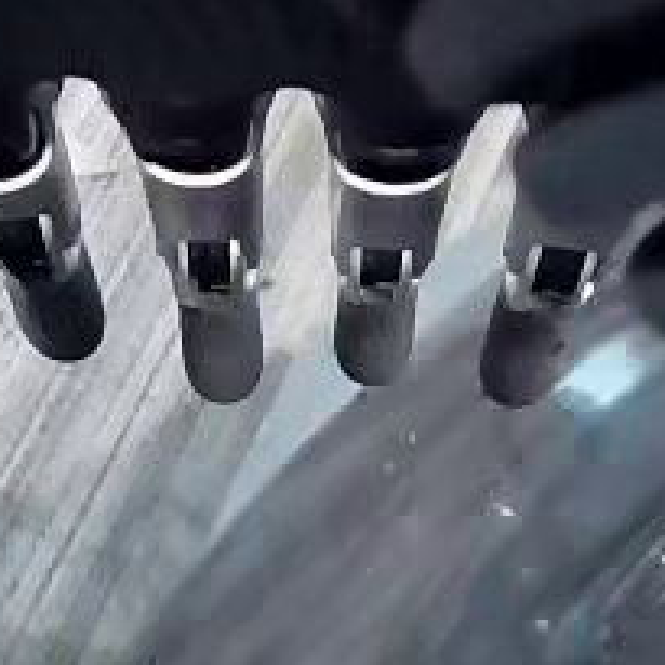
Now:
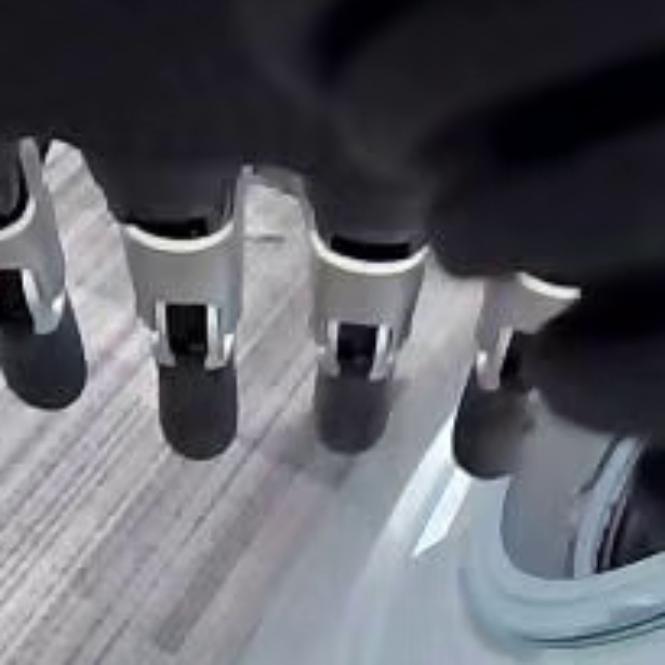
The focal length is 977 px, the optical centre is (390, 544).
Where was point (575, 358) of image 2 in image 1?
on the gripper
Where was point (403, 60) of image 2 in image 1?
on the gripper
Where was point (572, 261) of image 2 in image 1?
on the gripper
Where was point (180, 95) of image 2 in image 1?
on the gripper
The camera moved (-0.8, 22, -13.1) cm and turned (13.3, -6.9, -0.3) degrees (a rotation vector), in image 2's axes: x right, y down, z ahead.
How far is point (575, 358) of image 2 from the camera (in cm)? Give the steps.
Match in image 1: it moves with the camera, so can't triangulate
Depth by eye: about 7.9 cm
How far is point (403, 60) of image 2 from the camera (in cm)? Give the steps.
Match in image 1: it moves with the camera, so can't triangulate
Depth by eye: about 6.2 cm
